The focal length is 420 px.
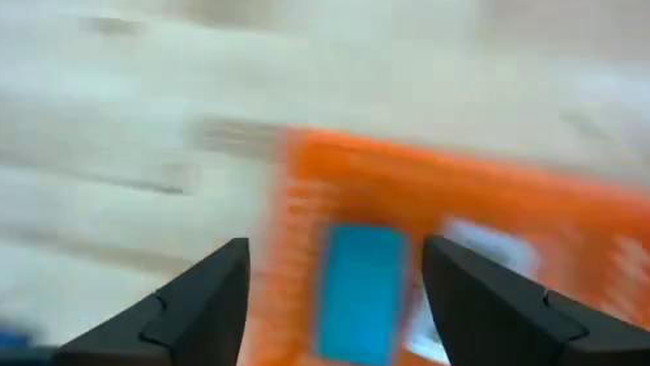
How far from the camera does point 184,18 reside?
0.217 metres

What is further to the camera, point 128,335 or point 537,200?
point 537,200

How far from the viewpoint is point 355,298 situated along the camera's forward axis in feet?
0.622

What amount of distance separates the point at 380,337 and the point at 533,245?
8.1 centimetres

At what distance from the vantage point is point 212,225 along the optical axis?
219mm

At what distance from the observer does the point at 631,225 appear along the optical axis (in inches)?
7.41

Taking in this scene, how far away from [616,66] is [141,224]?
0.240 metres

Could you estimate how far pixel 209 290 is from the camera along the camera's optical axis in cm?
7.4

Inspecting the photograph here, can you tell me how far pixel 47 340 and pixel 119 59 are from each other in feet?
0.541

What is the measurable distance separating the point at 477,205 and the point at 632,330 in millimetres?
137

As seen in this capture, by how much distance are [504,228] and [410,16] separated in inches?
4.22

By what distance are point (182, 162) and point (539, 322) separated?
0.626 feet

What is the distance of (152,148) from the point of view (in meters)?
0.222

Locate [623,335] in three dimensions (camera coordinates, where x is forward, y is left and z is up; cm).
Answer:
(6.2, -4.3, -2.2)

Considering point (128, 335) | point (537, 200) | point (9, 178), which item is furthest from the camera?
point (9, 178)

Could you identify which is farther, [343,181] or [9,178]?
[9,178]

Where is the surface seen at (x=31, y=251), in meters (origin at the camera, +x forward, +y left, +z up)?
(0.234, 0.168, -0.039)

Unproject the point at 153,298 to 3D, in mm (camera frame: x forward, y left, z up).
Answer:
(71, 29, -20)

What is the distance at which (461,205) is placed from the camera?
0.199m

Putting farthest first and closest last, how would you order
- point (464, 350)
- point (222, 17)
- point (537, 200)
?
point (222, 17) > point (537, 200) > point (464, 350)

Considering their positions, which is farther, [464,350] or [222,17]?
[222,17]

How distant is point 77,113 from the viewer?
0.747ft

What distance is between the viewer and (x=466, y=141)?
200 millimetres
